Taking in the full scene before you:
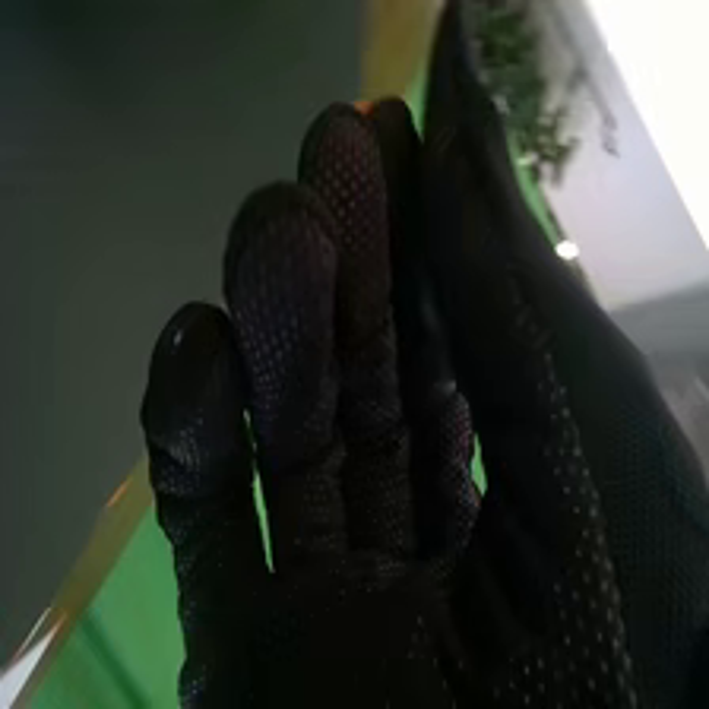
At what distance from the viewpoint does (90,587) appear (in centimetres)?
41.4

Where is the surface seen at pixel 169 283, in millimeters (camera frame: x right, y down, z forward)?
(-127, -26, 239)

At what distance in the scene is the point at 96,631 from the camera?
17.51 inches

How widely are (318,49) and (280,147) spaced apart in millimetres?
48

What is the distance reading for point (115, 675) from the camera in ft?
1.50

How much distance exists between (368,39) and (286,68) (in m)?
0.09

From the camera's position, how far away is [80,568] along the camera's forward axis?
34.5 centimetres

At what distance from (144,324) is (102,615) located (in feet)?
1.10

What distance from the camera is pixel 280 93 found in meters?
0.23

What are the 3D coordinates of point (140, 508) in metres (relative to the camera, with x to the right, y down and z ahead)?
(-0.256, 0.103, 0.418)

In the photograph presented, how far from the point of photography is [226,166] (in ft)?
0.74

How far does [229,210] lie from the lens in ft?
0.82

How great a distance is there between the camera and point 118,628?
45.2 centimetres

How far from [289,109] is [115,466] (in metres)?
0.22

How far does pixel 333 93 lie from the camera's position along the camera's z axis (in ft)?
0.93

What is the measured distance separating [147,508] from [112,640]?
0.11 m

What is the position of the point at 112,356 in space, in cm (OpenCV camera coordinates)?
(-15.8, 0.1, 22.9)
